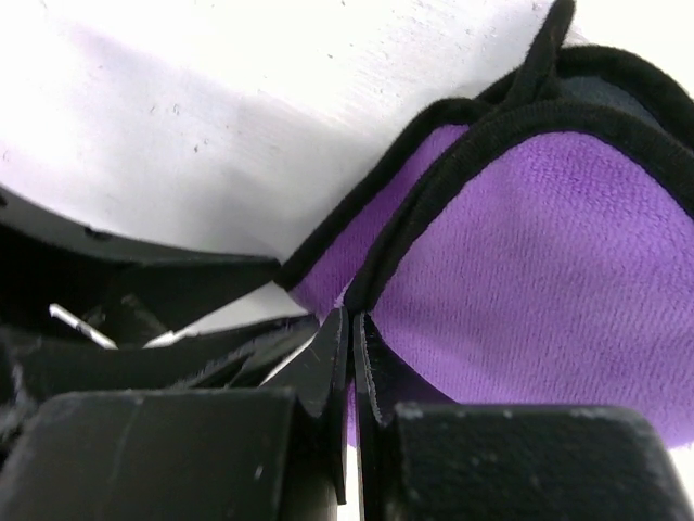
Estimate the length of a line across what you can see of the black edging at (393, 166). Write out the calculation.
Physical size ~ 10.5 cm
Opposite edges: (280, 269), (467, 99)
Size in pixels = sqrt((467 - 280)**2 + (269 - 99)**2) = 253 px
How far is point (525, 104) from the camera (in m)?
0.134
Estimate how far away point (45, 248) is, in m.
0.124
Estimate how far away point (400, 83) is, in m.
0.155
